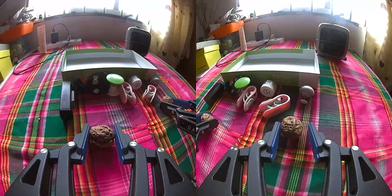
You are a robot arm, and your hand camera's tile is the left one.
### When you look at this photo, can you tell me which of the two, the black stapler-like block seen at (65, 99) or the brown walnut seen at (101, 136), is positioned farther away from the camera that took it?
the black stapler-like block

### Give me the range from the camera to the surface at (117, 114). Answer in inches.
5.7in

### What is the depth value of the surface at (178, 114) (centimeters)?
10.2cm

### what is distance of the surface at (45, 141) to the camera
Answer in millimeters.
106mm

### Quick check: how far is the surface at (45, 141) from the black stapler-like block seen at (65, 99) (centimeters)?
6.9cm

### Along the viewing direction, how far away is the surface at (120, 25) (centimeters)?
52.2cm

